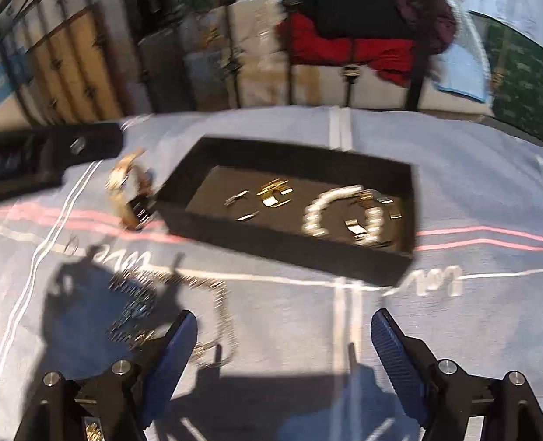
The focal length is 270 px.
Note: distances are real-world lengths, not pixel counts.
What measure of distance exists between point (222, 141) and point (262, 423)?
231 mm

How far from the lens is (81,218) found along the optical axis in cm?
24.4

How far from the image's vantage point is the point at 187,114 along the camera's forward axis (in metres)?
0.37

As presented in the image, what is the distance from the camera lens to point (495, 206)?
20.1 cm

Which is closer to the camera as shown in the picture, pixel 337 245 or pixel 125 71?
pixel 337 245

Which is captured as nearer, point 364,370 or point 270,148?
point 364,370

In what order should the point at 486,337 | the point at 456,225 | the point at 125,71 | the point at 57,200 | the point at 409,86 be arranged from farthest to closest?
1. the point at 125,71
2. the point at 409,86
3. the point at 57,200
4. the point at 456,225
5. the point at 486,337

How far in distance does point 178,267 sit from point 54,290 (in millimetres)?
138

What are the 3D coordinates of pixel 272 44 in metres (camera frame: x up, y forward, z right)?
(0.750, 0.970, -0.002)

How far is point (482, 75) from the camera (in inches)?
27.56

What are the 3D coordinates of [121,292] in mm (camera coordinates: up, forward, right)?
(-57, 192, -125)

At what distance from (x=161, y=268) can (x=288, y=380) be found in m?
0.13

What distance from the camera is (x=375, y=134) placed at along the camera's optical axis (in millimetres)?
280

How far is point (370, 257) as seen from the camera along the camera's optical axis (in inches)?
6.27

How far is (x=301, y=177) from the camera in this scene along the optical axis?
0.25m

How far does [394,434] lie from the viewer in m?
0.11

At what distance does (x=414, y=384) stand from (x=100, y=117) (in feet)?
2.86
